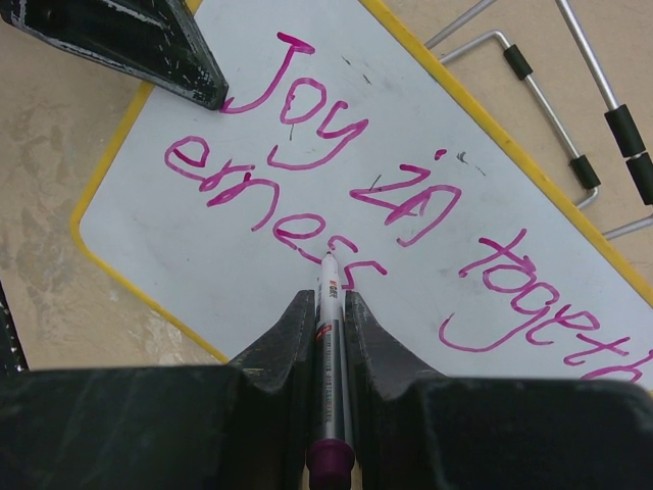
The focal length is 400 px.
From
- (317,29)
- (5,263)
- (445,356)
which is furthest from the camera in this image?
(5,263)

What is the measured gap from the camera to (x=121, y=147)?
202 mm

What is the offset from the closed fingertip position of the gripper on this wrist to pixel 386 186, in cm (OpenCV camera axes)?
(2.5, -4.8, 3.7)

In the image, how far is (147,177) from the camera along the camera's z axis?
206 millimetres

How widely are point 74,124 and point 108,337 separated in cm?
15.6

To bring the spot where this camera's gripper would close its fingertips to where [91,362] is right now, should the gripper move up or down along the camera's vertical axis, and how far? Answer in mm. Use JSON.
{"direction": "down", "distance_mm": 61}

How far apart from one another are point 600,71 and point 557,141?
4.26 inches

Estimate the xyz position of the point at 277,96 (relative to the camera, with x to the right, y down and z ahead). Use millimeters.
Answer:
(-26, -69, 177)

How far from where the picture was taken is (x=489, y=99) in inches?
12.11

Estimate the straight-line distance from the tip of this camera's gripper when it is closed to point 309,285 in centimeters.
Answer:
6.8

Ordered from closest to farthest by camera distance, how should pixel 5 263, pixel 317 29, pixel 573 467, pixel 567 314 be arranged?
1. pixel 573 467
2. pixel 317 29
3. pixel 567 314
4. pixel 5 263

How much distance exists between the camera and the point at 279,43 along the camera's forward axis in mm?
167

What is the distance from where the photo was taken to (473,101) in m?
0.16

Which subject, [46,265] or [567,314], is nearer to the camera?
[567,314]

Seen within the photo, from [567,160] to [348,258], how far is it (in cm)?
21.6

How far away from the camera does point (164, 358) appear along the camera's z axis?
0.28 m

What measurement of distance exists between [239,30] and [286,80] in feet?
0.09

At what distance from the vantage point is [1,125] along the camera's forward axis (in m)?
0.28

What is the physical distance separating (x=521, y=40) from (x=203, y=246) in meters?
0.29

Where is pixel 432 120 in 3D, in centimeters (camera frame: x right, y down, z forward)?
(4.1, -5.5, 17.0)

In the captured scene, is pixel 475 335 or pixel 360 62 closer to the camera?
pixel 360 62

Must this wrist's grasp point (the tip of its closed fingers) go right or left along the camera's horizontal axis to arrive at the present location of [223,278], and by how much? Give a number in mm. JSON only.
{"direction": "left", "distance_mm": 60}

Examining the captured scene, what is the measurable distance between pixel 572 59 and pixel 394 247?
24.8 cm

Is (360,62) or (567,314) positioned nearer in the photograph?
(360,62)

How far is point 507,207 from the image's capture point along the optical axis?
0.18 m

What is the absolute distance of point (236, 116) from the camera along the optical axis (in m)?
0.18

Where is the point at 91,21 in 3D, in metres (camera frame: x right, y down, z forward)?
(-0.101, -0.095, 0.164)
